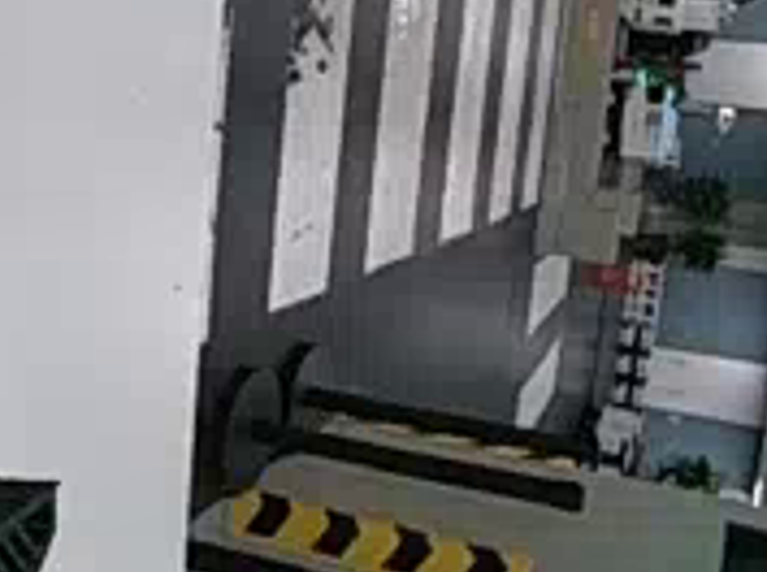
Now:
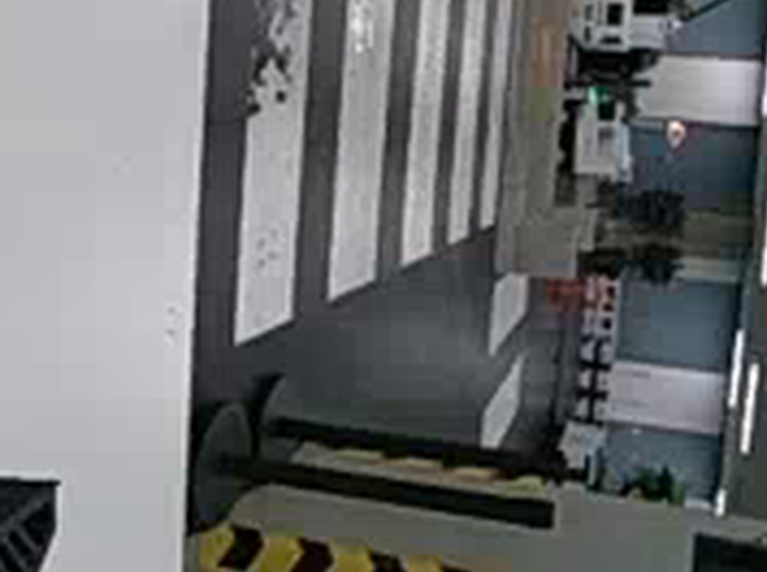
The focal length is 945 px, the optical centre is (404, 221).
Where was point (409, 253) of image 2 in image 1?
[448, 230]
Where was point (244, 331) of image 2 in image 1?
[278, 299]
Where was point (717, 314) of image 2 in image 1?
[761, 304]
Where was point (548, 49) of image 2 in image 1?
[597, 29]
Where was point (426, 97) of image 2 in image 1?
[471, 74]
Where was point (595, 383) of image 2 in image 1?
[634, 369]
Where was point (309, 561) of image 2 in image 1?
[335, 531]
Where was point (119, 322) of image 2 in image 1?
[122, 273]
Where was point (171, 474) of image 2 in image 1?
[177, 433]
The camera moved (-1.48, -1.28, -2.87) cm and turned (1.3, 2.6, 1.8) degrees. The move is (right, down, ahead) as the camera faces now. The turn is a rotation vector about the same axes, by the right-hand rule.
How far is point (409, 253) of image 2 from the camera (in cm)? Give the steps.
Match in image 1: (448, 230)
Lens distortion: small
Corrected for the turn = (448, 230) rotated by (-1.3, -2.6, -1.8) degrees = (406, 251)
Disparity in x = 406 − 409 = -3 px, too small to triangulate
Estimated depth ≈ 429.0 cm
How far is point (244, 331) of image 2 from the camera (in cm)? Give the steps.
Match in image 1: (278, 299)
Lens distortion: small
Corrected for the turn = (278, 299) rotated by (-1.3, -2.6, -1.8) degrees = (237, 326)
Disparity in x = 237 − 244 = -7 px, too small to triangulate
Estimated depth ≈ 260.0 cm
